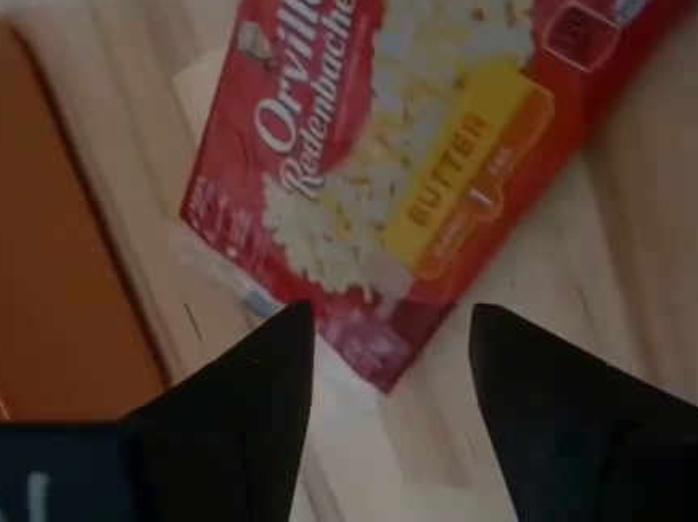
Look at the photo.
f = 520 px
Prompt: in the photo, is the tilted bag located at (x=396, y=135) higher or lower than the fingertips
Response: higher

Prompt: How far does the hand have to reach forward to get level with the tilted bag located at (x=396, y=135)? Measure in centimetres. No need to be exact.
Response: 5 centimetres

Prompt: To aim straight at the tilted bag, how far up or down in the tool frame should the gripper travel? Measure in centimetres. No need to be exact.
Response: up 3 centimetres

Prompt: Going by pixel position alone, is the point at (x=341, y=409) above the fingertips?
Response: no

